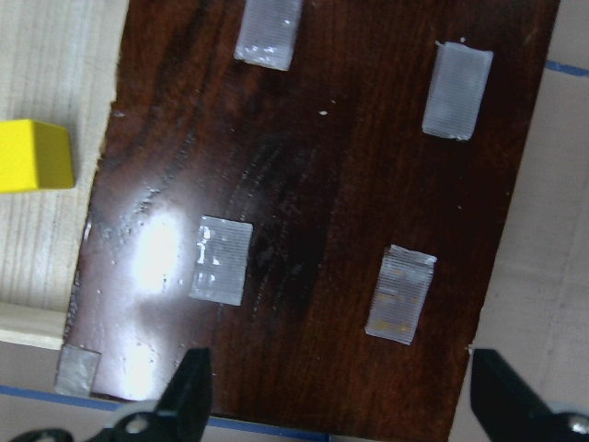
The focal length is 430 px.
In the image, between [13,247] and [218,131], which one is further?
[13,247]

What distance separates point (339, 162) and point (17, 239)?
0.266m

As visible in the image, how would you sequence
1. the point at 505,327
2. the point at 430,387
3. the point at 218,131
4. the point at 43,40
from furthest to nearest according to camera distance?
the point at 505,327 > the point at 43,40 > the point at 430,387 > the point at 218,131

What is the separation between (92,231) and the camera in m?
0.255

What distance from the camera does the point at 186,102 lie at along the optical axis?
25.3cm

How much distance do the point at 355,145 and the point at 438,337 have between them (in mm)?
134

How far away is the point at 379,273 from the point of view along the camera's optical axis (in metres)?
0.270

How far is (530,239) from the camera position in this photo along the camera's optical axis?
1.605 feet

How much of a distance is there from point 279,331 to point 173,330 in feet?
0.214

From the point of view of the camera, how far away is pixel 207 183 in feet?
0.845

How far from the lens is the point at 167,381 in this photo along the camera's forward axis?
0.266 meters

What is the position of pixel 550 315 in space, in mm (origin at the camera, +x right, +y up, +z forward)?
(298, -109, 500)

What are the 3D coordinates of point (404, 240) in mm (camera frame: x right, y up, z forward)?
(68, -11, 269)

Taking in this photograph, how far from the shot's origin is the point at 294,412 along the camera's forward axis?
274 millimetres

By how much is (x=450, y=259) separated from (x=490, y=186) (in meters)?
0.053

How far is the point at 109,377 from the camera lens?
26.3 centimetres

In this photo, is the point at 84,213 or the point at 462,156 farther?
the point at 84,213

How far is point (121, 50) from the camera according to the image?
24.9 cm

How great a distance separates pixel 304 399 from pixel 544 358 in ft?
1.225

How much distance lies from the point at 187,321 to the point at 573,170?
460mm

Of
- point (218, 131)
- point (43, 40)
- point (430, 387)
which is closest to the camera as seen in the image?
point (218, 131)

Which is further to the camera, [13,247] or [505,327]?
[505,327]

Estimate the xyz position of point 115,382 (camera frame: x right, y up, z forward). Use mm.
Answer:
(-112, -99, 263)
